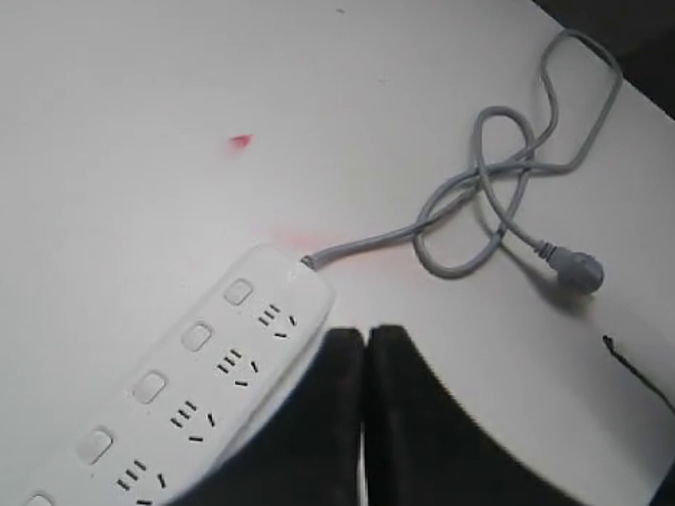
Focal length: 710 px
From where the picture was taken, the plug at (574, 271) is about 0.556 m away.
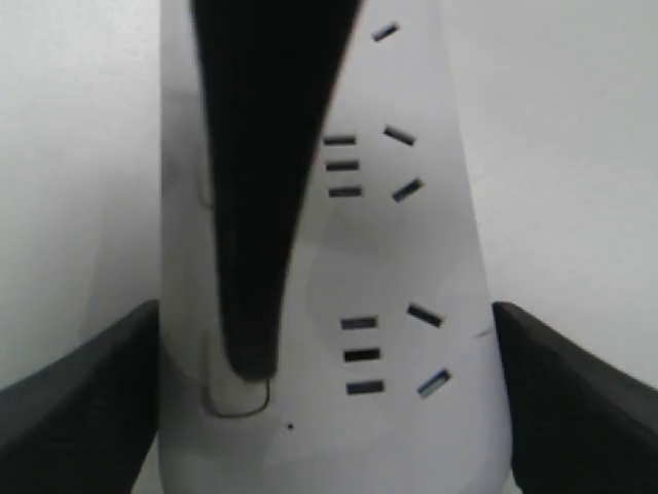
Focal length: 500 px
From where the picture was taken, the power strip at (411, 256) is about 0.109 m away.
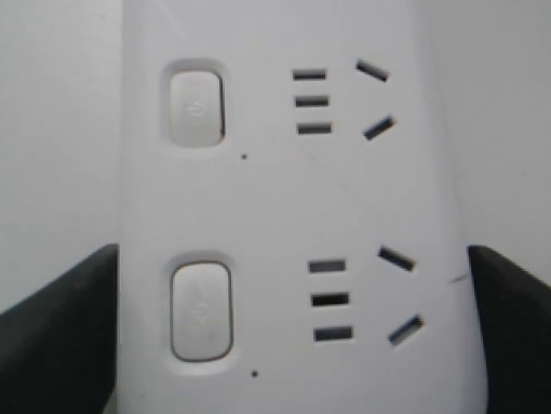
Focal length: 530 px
From where the picture was taken, the switch at (200, 309) is about 0.108 m away.
